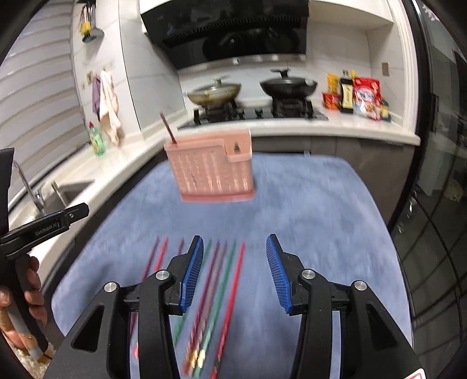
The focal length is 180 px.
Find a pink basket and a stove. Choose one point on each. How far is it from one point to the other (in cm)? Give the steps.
Pink basket: pixel (211, 165), depth: about 37.3 cm
Stove: pixel (287, 108), depth: about 87.7 cm
Gap in the image plane: about 53.4 cm
Depth gap = 87.7 - 37.3 = 50.4 cm
Total distance = sqrt(gap in the image plane^2 + depth gap^2) = sqrt(53.4^2 + 50.4^2) = 73.4 cm
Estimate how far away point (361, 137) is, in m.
0.627
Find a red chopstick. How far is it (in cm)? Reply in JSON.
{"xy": [221, 346], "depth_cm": 17.4}
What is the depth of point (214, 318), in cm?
20.9
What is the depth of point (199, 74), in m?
1.087
